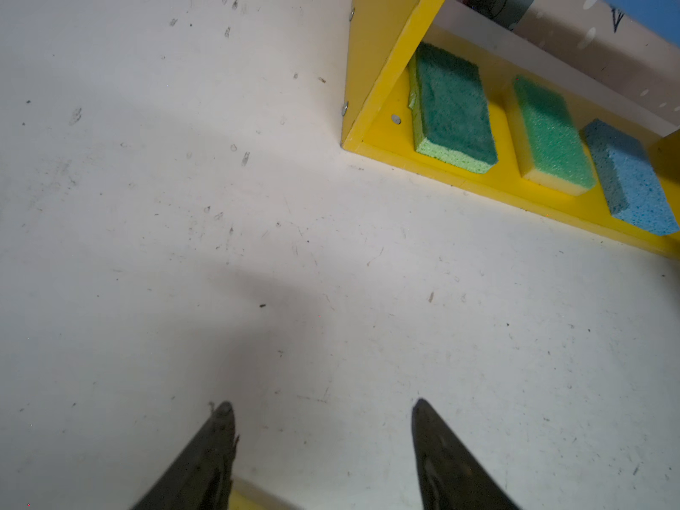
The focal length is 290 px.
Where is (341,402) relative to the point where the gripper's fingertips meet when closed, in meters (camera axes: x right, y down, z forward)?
(0.007, 0.028, 0.065)

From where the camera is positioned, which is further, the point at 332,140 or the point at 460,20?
the point at 460,20

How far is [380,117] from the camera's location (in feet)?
0.78

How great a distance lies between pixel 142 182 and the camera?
16.0cm

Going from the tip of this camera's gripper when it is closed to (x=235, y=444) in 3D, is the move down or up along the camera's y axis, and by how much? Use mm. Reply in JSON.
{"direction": "down", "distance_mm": 36}

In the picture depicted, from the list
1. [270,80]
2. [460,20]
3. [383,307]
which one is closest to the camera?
[383,307]

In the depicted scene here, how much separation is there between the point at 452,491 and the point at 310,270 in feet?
0.42

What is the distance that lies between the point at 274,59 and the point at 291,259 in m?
0.17

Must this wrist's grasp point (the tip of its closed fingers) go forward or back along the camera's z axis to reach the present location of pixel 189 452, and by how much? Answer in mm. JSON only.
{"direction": "back", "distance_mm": 26}

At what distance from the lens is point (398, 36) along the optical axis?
0.16 meters

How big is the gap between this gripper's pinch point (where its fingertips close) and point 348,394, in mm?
73

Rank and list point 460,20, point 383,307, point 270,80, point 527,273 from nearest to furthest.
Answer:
point 383,307 → point 270,80 → point 527,273 → point 460,20

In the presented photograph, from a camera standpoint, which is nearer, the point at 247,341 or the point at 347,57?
the point at 247,341

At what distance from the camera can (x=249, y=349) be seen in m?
0.15

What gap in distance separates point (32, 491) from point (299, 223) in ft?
0.54

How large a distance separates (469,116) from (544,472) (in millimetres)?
248

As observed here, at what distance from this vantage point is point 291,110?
0.728 feet

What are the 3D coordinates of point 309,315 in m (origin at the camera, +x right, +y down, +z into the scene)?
(-0.019, 0.033, 0.171)

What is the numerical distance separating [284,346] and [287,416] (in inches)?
1.28

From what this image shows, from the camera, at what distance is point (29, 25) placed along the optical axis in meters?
0.17

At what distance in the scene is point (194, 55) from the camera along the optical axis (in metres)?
0.21

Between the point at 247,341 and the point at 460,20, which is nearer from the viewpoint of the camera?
the point at 247,341

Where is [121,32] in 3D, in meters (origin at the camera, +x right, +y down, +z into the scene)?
(-0.155, -0.147, 0.189)

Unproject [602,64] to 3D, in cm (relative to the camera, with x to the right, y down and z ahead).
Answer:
(42.9, -29.4, 49.3)

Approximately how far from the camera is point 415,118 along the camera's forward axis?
244 mm

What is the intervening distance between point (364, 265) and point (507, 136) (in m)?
0.22

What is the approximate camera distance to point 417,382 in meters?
0.18
